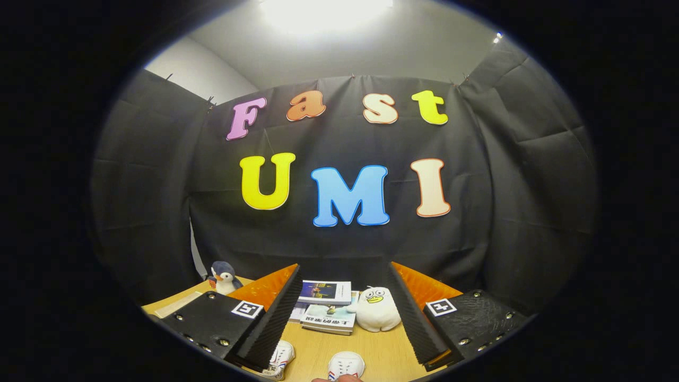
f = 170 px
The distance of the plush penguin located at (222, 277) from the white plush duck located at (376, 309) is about 0.554 m.
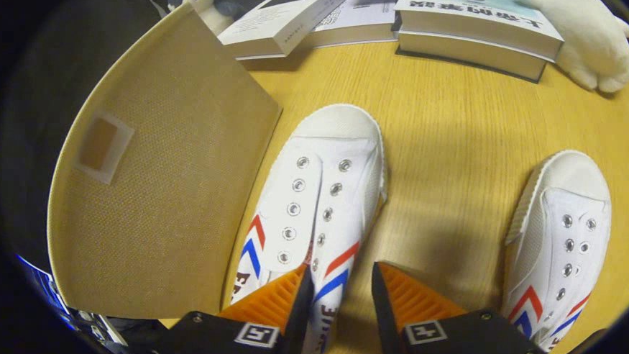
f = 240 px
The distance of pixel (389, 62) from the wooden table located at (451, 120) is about 0.113 m.
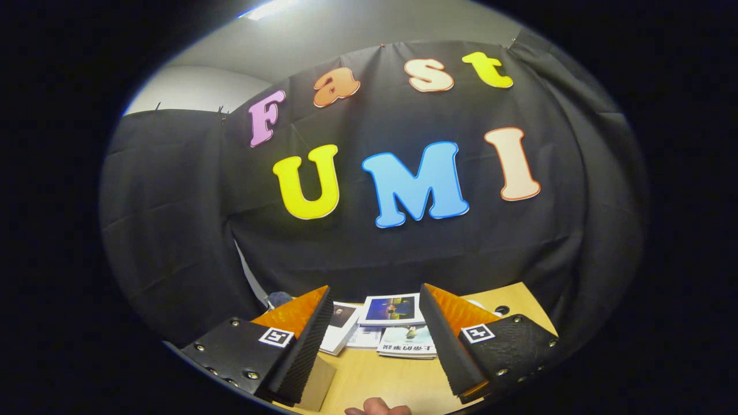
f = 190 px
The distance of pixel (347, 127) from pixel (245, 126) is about 0.662 m.
